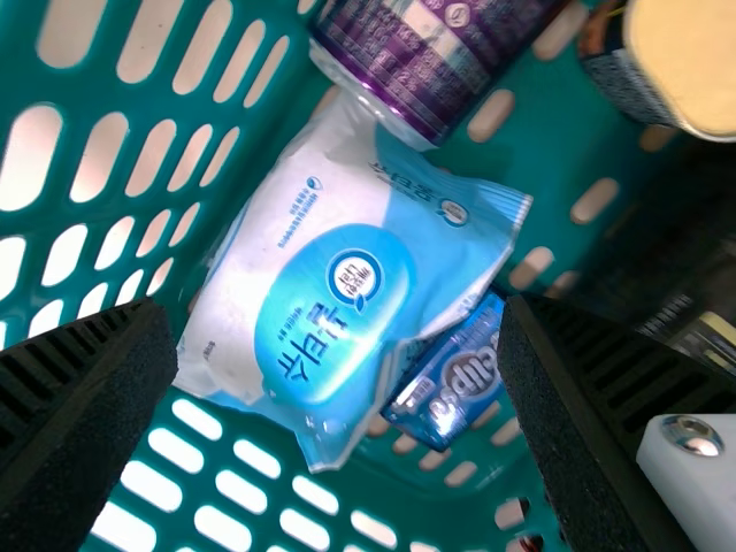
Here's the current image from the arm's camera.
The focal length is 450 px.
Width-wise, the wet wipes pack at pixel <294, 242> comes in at 8.5 cm.
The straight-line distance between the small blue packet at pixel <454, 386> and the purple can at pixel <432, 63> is 13.0 cm.
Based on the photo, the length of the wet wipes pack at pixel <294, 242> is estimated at 12.0 cm.
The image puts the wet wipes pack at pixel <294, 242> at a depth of 15.7 cm.
